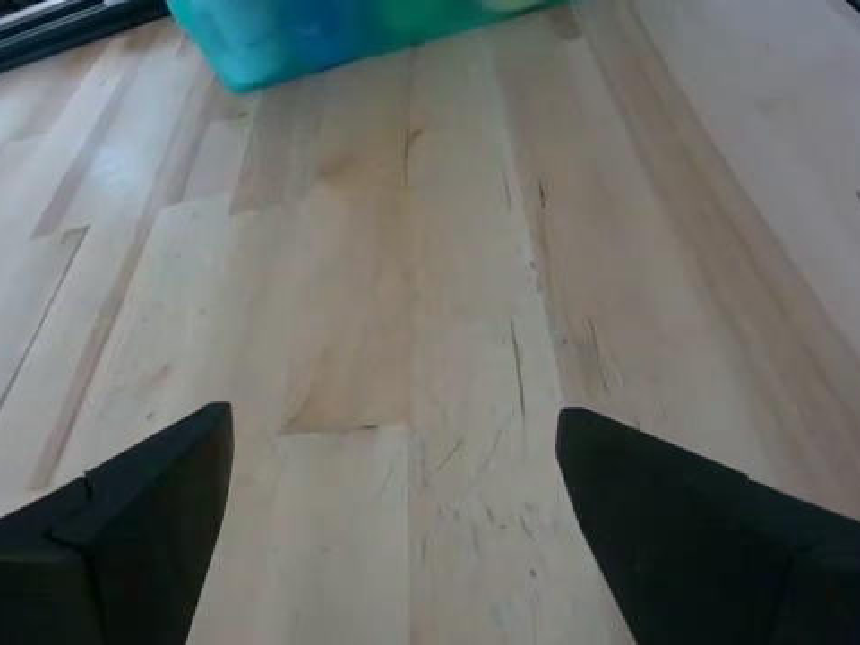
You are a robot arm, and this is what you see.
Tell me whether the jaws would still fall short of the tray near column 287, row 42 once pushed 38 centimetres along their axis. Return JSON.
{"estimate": false}
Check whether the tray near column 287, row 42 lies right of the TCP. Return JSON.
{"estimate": false}
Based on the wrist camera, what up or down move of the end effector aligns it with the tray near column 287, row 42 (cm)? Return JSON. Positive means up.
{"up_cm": 9.6}
